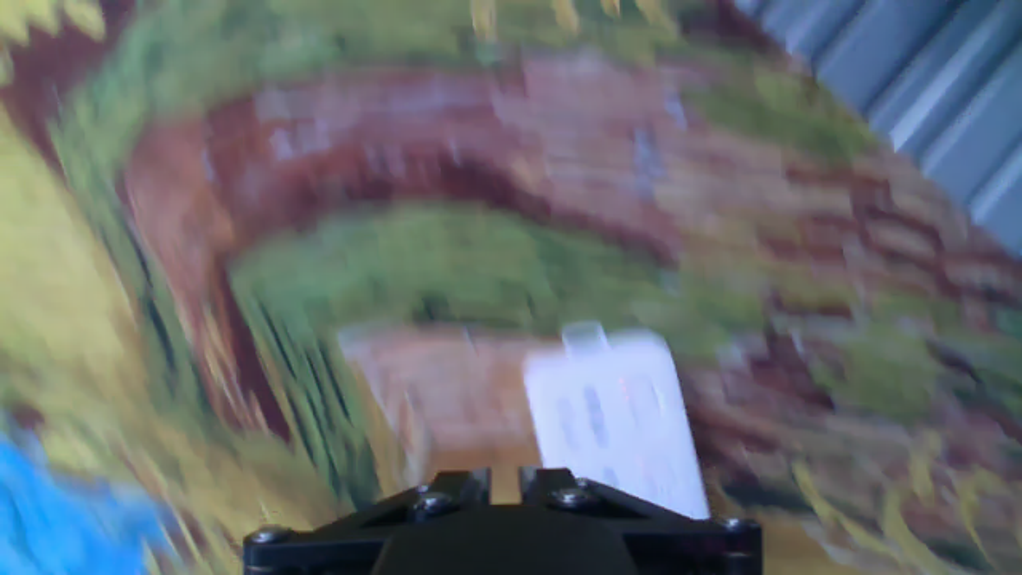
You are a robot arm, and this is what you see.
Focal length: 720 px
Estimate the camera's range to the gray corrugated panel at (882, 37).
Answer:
38.7cm.
